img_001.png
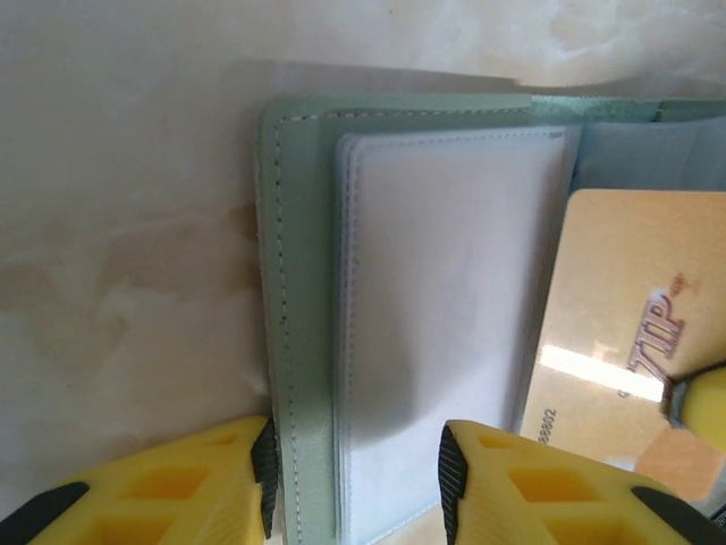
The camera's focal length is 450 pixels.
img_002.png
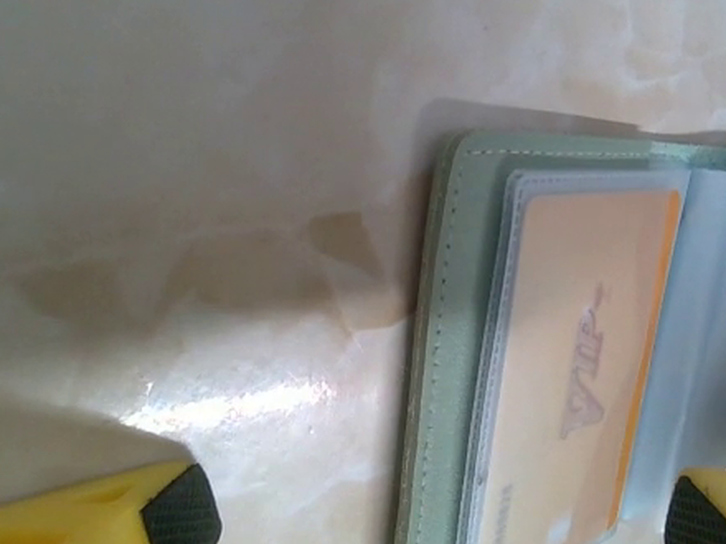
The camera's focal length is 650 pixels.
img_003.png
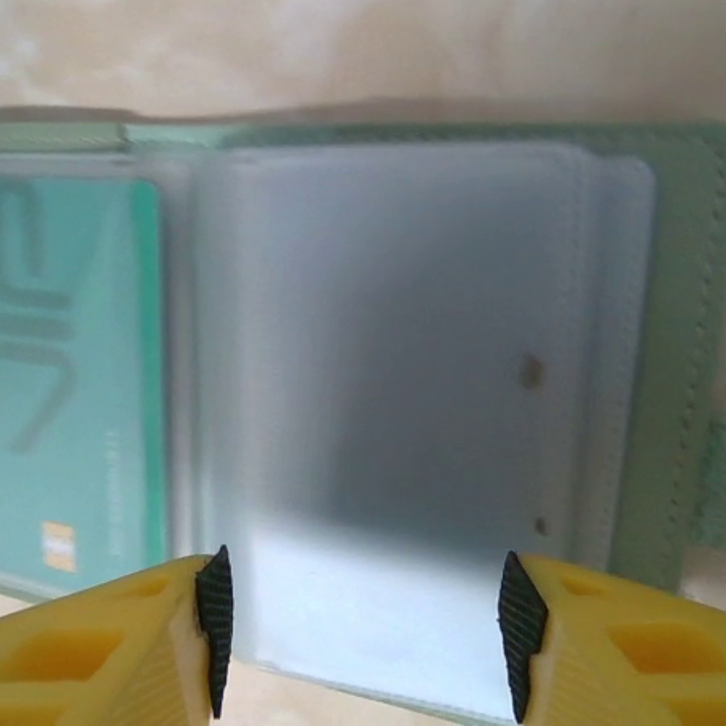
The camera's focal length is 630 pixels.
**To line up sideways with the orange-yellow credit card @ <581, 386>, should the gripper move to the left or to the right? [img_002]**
right

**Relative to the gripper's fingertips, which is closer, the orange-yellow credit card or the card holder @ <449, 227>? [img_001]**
the card holder

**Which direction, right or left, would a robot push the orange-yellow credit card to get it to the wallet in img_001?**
left

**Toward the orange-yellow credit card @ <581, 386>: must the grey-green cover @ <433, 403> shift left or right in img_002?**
right

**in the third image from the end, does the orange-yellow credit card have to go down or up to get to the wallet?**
up

